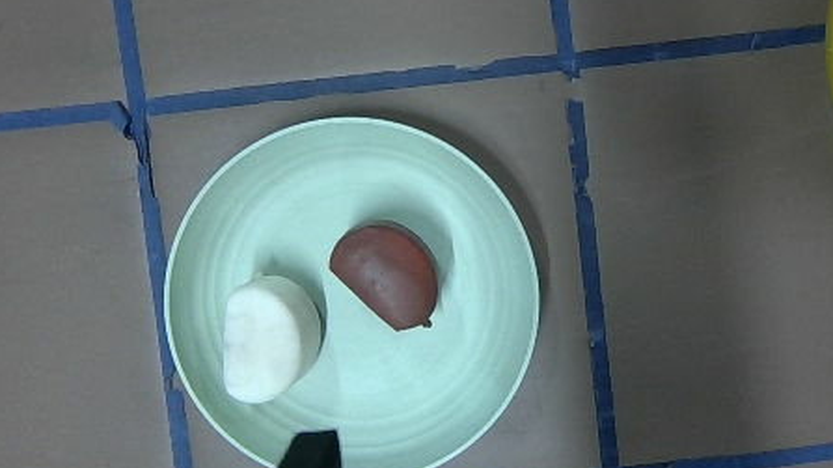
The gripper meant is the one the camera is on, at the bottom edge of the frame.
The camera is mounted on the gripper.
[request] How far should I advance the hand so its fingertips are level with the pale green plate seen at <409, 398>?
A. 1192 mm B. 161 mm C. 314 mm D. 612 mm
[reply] C
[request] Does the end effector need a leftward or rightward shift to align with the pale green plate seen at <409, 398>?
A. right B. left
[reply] B
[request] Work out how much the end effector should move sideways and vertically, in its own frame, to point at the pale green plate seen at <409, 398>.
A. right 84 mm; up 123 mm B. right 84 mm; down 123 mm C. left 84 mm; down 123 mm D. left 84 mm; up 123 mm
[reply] C
